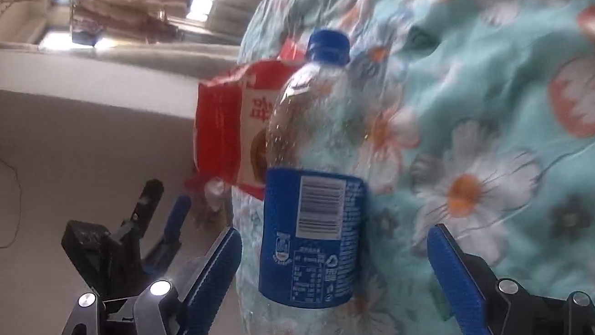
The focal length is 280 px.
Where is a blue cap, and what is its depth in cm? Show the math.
Pixel: (329, 47)
Endpoints: (307, 43), (349, 50)
Size in pixels = √((349 − 307)² + (50 − 43)²) = 43 px
Actual size ≈ 3.0 cm
Depth = focal length × actual size ÷ size in pixels = 280 × 3.0 ÷ 43 = 19.5 cm
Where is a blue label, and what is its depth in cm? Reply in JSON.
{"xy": [309, 250], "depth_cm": 15.1}
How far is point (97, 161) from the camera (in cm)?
114.5
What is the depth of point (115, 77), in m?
1.085
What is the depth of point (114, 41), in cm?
141.8
